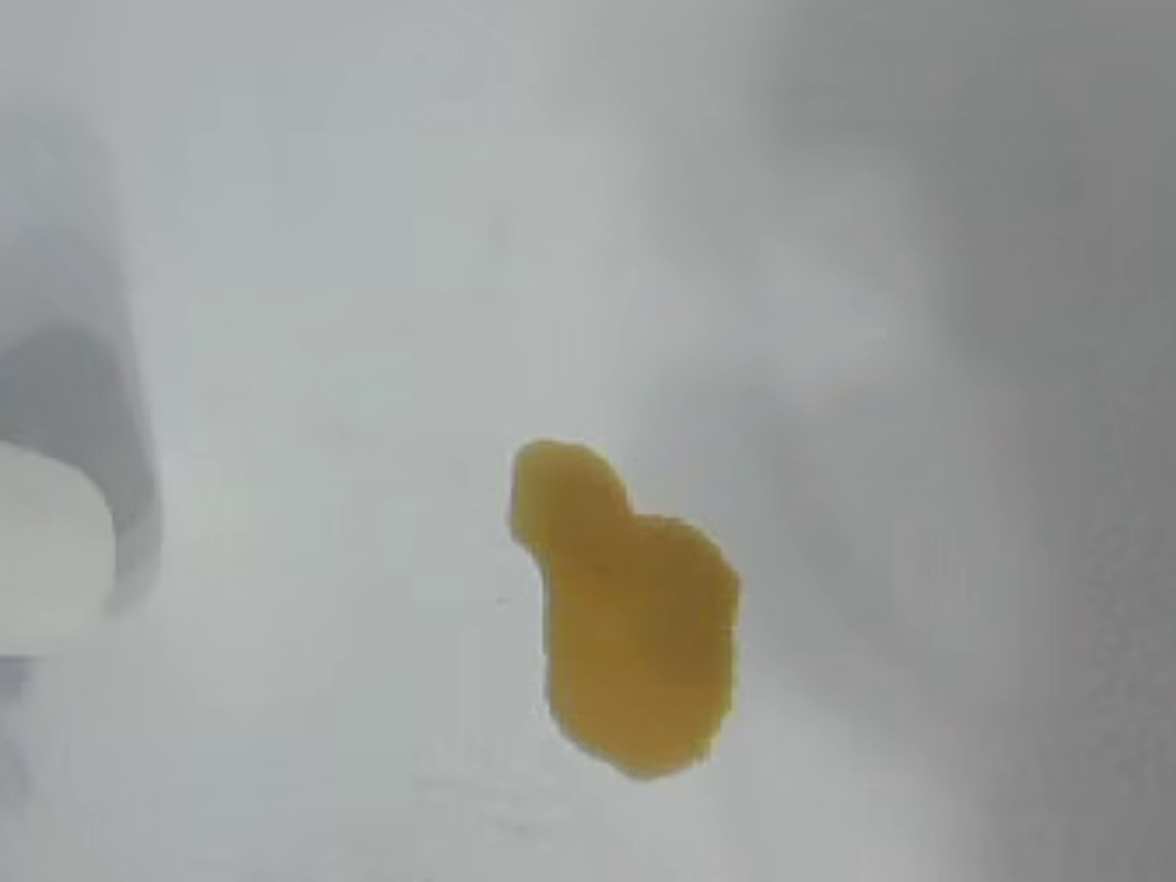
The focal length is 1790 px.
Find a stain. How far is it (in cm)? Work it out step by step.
Pixel: (642, 596)
Endpoints: (606, 463), (672, 771)
Span in the image = √((672 - 606)² + (771 - 463)²) = 315 px
Real span ≈ 6.6 cm
Distance from the camera = focal length · real span / span in the image = 1790 · 6.6 / 315 = 37.5 cm
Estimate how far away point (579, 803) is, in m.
0.387
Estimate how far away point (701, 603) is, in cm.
36.2
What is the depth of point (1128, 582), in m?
0.303
